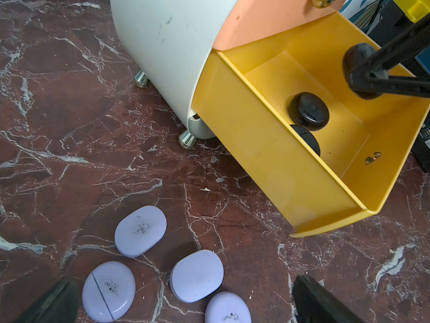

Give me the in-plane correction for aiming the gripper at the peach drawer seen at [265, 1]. Right by 6.0 cm and up by 10.9 cm.
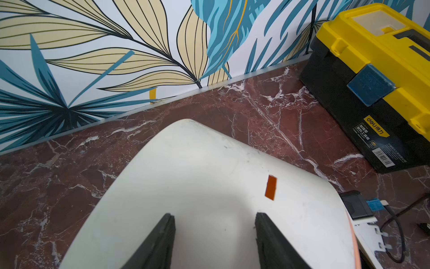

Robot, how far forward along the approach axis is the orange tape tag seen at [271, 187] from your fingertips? 2.4 cm.
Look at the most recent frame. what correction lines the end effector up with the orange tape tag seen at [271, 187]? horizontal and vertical Right by 4.3 cm and up by 0.1 cm.
